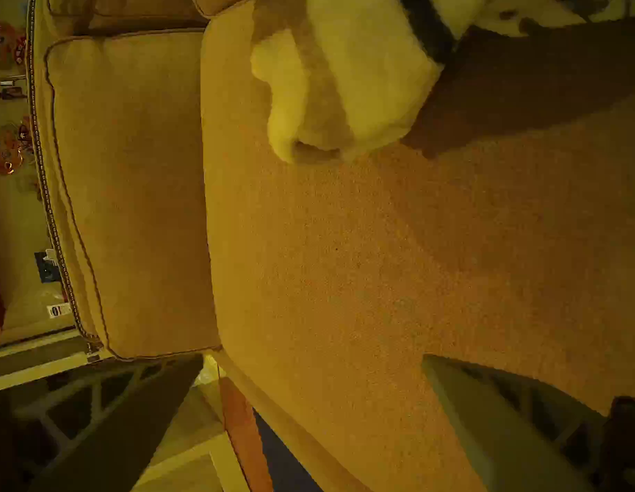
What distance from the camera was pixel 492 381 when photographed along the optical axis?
0.266 feet

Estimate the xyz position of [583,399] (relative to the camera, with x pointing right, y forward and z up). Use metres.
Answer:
(0.158, 0.172, -0.089)

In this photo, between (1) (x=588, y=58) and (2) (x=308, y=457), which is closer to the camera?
(1) (x=588, y=58)

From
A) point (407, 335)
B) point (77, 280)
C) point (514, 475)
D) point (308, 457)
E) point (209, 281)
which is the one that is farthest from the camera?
point (77, 280)

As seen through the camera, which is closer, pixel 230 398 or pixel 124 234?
pixel 124 234

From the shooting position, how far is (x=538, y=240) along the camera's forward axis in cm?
18.2

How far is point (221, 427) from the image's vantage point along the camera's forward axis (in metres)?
3.04

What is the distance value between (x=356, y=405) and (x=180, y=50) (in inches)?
23.42

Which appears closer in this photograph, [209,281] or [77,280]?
[209,281]

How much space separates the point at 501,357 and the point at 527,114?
14.9 centimetres

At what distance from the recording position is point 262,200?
0.39 meters

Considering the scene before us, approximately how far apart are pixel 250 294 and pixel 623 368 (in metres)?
0.41

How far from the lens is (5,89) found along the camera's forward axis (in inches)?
56.63

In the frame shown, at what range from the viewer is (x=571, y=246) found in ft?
0.56

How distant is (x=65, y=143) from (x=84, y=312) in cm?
45.4

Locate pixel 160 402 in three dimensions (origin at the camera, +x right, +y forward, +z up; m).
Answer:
(-0.041, 0.082, -0.041)

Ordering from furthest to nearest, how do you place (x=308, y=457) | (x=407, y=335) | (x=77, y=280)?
(x=77, y=280) → (x=308, y=457) → (x=407, y=335)

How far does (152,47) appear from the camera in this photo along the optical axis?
52.5cm

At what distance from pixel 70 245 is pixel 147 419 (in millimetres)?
832

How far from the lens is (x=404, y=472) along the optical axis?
299 millimetres

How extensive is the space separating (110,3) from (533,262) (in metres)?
0.70

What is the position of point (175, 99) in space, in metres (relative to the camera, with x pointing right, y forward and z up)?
(-0.231, 0.533, 0.243)

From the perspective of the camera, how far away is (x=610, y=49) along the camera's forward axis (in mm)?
138
